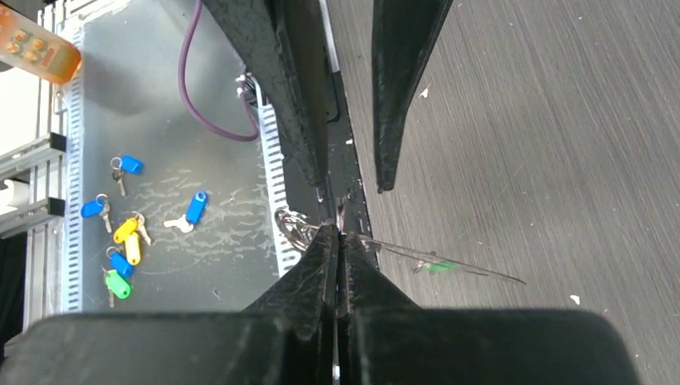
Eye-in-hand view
the spot at (x=68, y=21) z distance from camera: 0.817 m
the spot at (x=42, y=91) distance from viewpoint: 0.798 m
Euclidean the orange bottle @ (x=20, y=35)–the spot at (x=115, y=217): 0.324 m
distance camera to the spot at (x=446, y=64): 0.521 m
the orange bottle @ (x=20, y=35) observed depth: 0.670 m
depth at the green-headed key @ (x=440, y=266): 0.475 m
proximity winner the spot at (x=115, y=217) vs the spot at (x=587, y=66): The spot at (x=587, y=66)
deeper of the spot at (x=324, y=112) and the spot at (x=511, y=180): The spot at (x=511, y=180)
